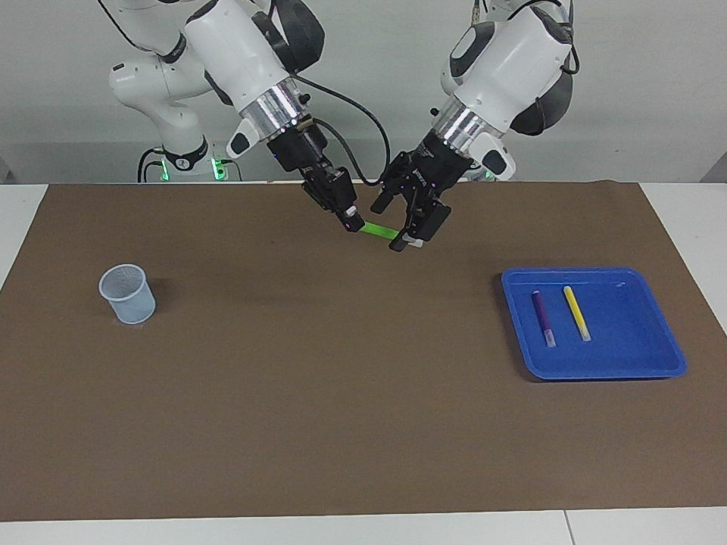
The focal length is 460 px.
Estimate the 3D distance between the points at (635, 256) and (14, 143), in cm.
217.2
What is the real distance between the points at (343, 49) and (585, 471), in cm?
142.5
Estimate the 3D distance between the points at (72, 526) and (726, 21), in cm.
232.8
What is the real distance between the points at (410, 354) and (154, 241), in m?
0.658
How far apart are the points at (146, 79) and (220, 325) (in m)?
0.598
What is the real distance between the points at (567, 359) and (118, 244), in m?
1.034
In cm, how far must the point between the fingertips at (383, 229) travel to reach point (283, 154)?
19.7
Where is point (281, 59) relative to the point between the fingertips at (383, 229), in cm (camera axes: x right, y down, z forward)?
-15.3, -23.7, -6.1
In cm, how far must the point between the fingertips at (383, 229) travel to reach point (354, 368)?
34.1
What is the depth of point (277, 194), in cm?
121.7
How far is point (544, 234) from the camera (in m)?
1.149
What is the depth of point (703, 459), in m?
0.849
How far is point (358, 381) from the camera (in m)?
0.926
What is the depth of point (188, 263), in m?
1.085
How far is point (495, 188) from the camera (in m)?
1.240
